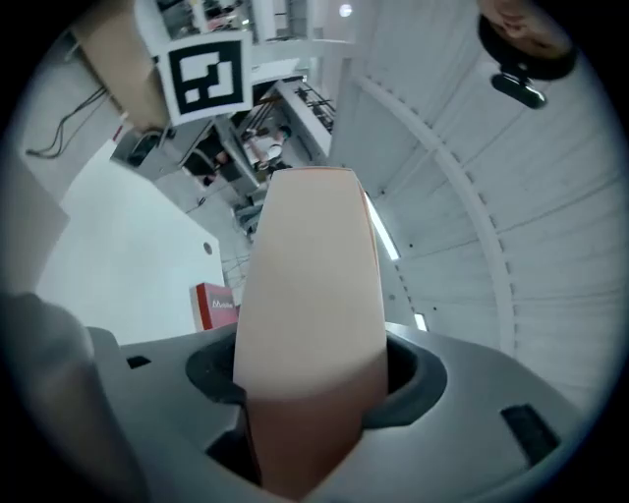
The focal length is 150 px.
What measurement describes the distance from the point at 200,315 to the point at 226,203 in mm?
3246

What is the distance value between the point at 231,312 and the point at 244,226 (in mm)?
3441

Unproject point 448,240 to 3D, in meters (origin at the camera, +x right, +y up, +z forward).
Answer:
(1.672, 0.095, 1.475)

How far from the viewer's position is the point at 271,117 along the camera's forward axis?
14.693ft

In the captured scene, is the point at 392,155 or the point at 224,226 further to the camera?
the point at 224,226

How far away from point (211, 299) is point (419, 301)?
3.114 meters

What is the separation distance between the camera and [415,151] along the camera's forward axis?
4.706 feet

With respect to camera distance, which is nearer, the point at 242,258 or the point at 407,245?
the point at 407,245

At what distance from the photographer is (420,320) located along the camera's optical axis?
1904 mm

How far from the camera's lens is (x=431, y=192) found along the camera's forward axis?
1.481 meters

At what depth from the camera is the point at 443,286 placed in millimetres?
1717

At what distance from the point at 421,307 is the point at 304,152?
218.06 inches

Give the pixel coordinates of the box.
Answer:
(314, 295)

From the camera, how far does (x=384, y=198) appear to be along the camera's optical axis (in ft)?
7.849

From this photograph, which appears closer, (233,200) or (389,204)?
(389,204)

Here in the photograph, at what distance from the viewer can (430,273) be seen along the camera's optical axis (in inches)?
75.83

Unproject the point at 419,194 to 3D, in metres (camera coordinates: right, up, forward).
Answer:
(1.405, 0.724, 1.686)

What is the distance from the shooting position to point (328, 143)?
11.417 feet
